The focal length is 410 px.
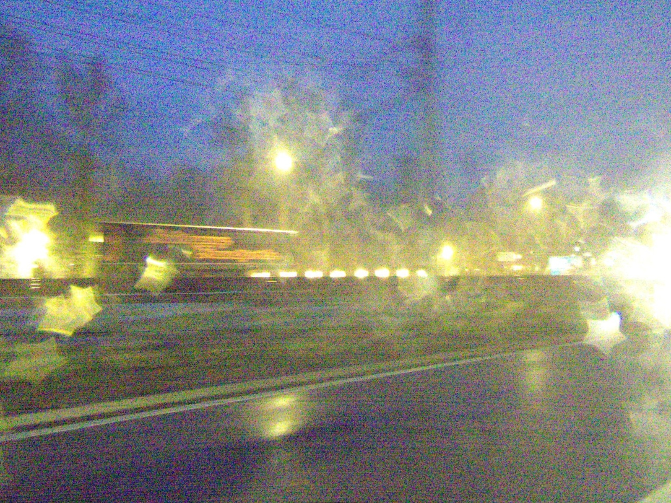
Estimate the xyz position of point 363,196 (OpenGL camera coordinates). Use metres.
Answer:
(3.73, 7.08, -55.42)

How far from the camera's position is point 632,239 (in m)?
32.5

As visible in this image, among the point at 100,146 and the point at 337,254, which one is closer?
the point at 100,146

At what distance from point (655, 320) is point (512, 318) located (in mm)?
4745

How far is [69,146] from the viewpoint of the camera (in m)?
33.7

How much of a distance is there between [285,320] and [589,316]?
7491mm

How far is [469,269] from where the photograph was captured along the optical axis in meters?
29.0

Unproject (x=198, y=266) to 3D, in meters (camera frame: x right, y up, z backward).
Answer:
(-9.55, -1.02, -28.80)

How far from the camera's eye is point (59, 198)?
3112 cm

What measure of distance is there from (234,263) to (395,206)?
2023cm

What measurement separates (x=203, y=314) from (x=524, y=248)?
4051cm

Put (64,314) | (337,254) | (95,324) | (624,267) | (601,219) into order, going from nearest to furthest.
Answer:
(95,324) → (64,314) → (624,267) → (601,219) → (337,254)

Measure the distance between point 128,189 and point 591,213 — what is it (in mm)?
43988

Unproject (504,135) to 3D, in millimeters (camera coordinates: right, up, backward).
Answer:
(478, 316, -1167)

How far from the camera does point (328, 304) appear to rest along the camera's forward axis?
9.38 m

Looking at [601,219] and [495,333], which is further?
[601,219]

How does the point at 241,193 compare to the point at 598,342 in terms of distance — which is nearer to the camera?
the point at 598,342

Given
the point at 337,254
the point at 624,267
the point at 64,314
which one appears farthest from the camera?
the point at 337,254

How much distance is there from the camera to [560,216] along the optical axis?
3713 centimetres

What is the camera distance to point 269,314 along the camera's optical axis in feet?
26.1

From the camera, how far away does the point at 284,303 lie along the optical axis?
29.8ft

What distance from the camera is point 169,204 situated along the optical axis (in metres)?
46.3

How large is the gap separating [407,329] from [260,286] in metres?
4.22
